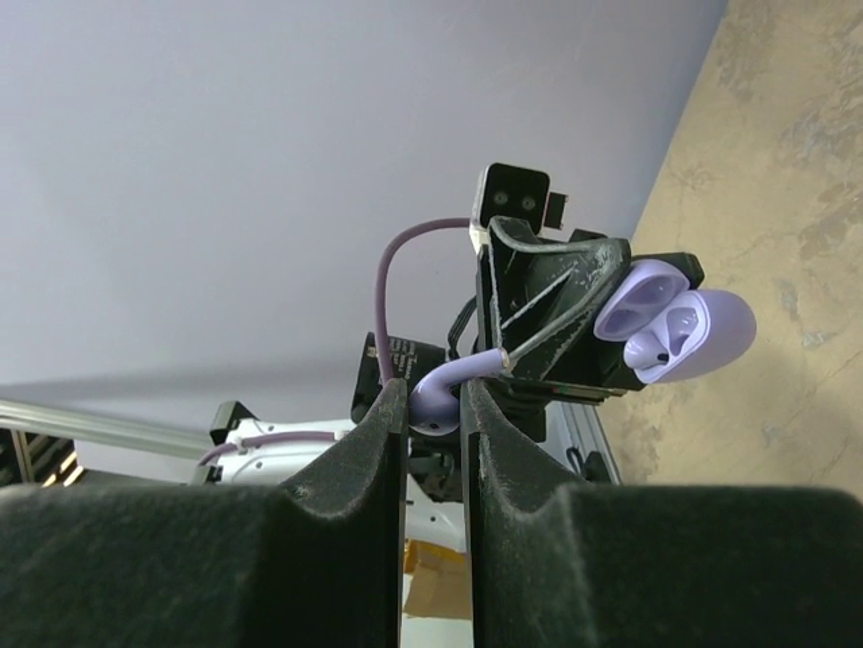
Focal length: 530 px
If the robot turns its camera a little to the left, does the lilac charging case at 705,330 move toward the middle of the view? No
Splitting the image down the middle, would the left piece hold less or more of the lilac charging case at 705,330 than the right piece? Less
